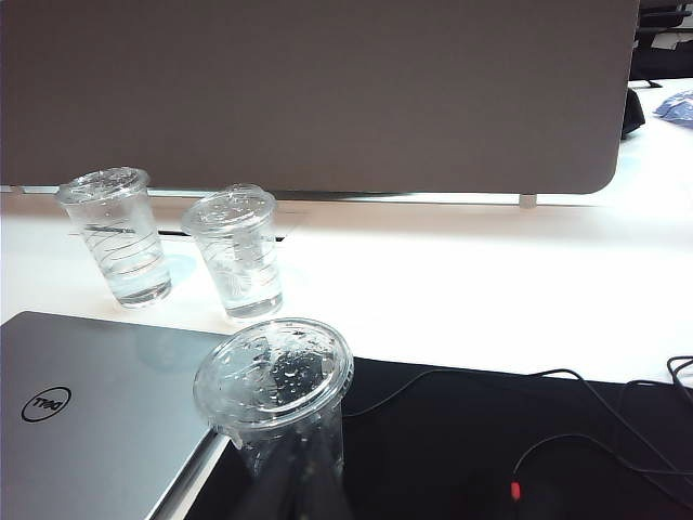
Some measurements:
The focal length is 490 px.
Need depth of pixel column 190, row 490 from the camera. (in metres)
~0.350 metres
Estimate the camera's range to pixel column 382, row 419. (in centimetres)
~38.7 centimetres
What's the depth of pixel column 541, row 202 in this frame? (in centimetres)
~69.8 centimetres
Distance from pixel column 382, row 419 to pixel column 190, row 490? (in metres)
~0.148 metres
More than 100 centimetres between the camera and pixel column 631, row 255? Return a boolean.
false
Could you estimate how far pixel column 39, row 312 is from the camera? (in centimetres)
~56.4 centimetres
